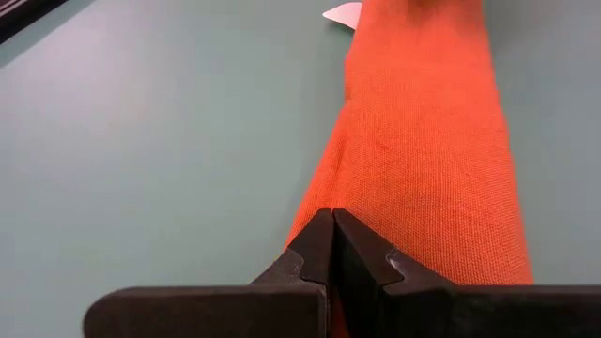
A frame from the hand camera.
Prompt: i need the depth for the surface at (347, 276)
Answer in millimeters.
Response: about 81mm

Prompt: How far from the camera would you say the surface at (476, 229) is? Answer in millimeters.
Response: about 106mm

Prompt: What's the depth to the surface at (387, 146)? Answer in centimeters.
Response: about 13.0cm

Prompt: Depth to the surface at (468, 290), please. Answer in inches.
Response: about 1.4in

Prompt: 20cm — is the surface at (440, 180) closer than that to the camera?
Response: yes

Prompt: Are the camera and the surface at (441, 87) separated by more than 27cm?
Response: no

